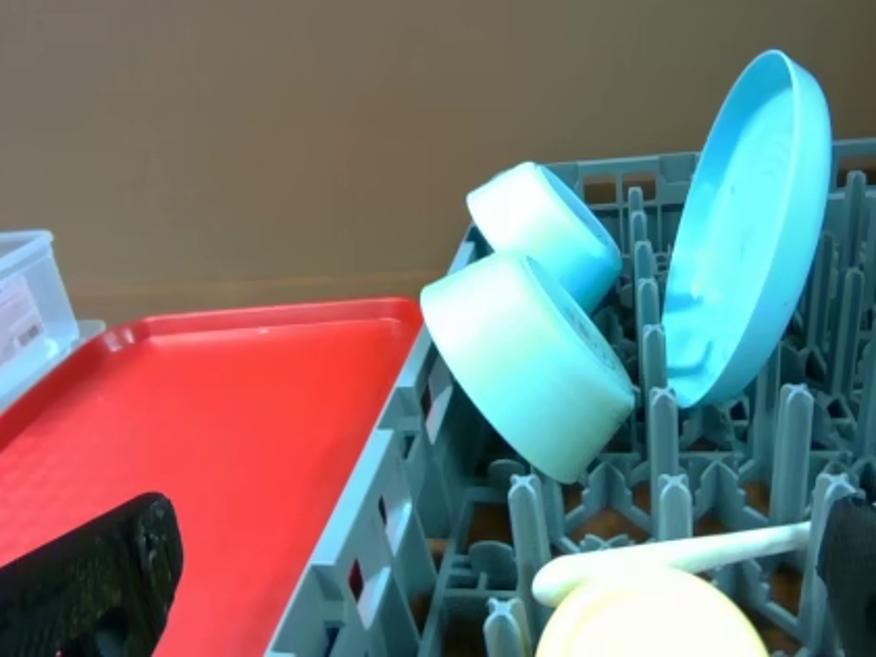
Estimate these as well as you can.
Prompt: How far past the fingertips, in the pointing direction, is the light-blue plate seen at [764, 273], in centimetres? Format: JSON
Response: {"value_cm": 18.4}

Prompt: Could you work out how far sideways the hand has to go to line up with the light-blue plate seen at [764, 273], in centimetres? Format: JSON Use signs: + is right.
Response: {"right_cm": 10.8}

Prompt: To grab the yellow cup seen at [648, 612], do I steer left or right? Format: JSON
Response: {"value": "right"}

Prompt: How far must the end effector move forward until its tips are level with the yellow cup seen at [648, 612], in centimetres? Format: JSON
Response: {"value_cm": 4.6}

